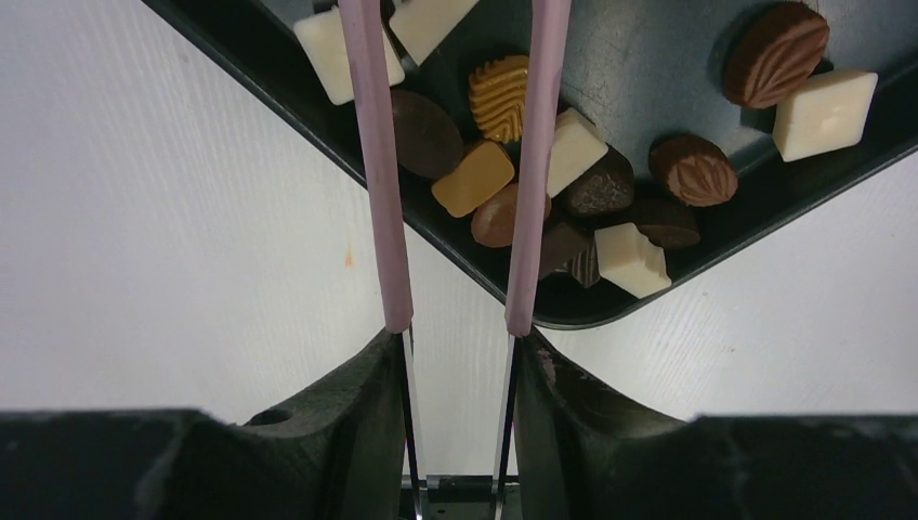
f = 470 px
If the gripper must move away from the white square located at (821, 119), should it shift left or right in this view? Answer: left
If the image were rotated a full 360 degrees, which side would the white square be on, left or right? Answer: right
Is a small rightward camera yaw a good way to centre the black tray located at (648, 46)? Answer: yes
To move the black tray located at (648, 46) farther from the frame's centre, would a left or right pan of the camera help? Answer: left
